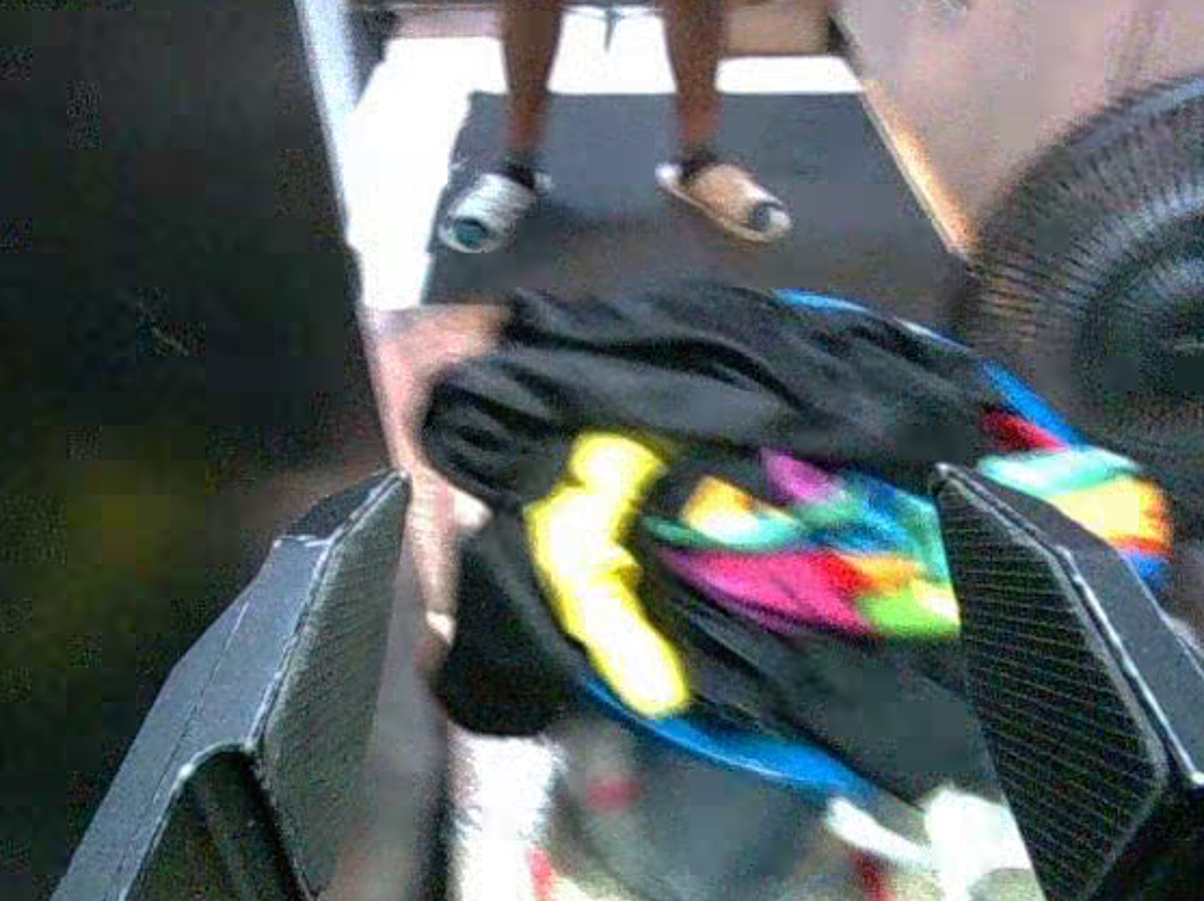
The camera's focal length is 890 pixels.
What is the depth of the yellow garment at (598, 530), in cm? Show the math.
True size ~ 10.7 cm
Edges: (588, 435), (615, 691)
Apparent size = sqrt((615 - 588)**2 + (691 - 435)**2) = 257 px
Distance from the camera = focal length * true size / apparent size = 890 * 10.7 / 257 = 37.1 cm
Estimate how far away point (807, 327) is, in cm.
50.0
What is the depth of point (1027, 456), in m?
0.463
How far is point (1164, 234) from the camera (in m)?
0.558
